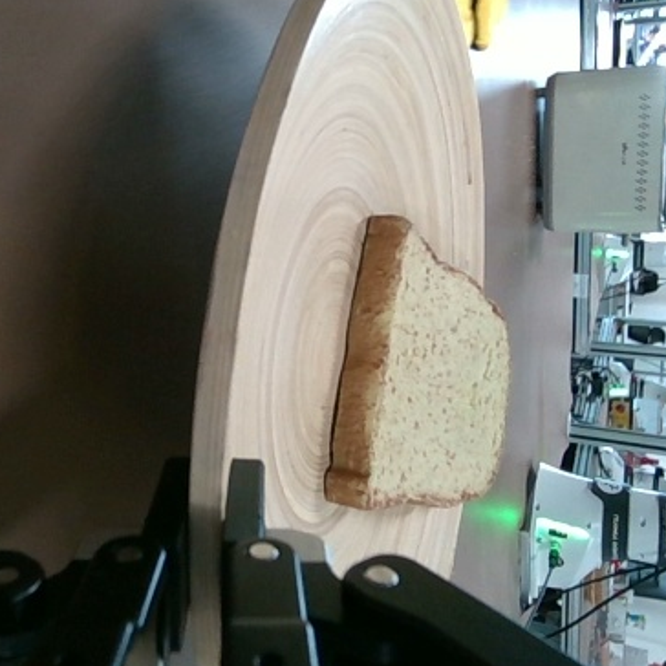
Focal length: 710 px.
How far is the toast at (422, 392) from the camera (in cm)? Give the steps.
True span ~ 10.0 cm
Edge pixels: (406, 503), (442, 263)
Apparent span = sqrt((442 - 406)**2 + (503 - 263)**2) = 243 px
Distance = focal length * true span / apparent span = 710 * 10.0 / 243 = 29.2 cm
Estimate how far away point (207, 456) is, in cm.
13.7
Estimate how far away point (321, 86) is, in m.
0.235
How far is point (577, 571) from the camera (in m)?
1.103
